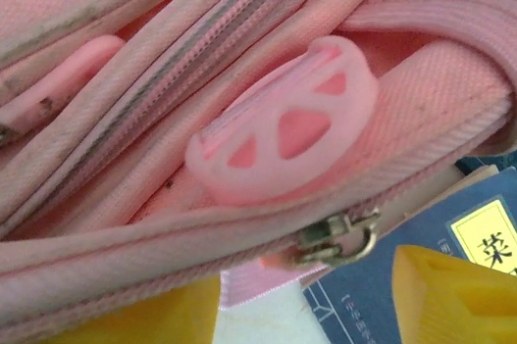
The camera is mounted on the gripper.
- fingertips → the blue book near <488, 225>: 155 millimetres
